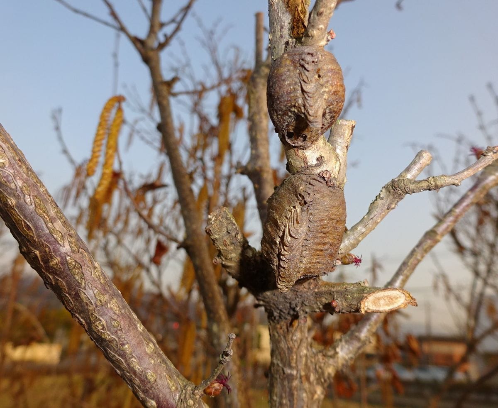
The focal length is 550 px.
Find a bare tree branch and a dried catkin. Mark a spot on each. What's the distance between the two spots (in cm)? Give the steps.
Bare tree branch: at (258, 128), depth ≈ 23.5 cm
Dried catkin: at (109, 155), depth ≈ 24.2 cm
Offset across the image ≈ 6.6 cm
Depth offset = 24.2 - 23.5 = 0.7 cm
Total distance = √(offset across the image² + depth offset²) = √(6.6² + 0.7²) = 6.6 cm
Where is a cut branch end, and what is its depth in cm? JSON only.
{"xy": [386, 301], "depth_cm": 15.6}
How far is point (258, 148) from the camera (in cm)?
23.2
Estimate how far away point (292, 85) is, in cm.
14.3
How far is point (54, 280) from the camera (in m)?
0.147
